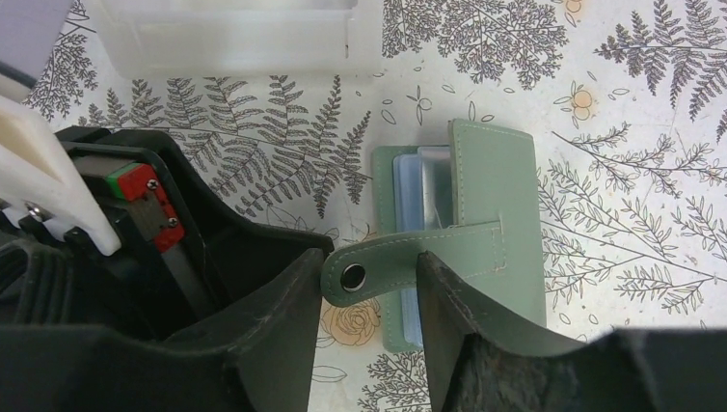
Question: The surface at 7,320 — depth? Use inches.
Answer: 4

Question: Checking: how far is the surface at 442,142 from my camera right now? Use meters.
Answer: 0.22

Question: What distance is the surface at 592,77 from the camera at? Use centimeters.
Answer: 22

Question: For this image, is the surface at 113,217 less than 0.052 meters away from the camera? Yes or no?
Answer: No

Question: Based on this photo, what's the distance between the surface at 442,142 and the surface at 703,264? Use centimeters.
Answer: 16

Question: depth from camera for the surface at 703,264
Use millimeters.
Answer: 218

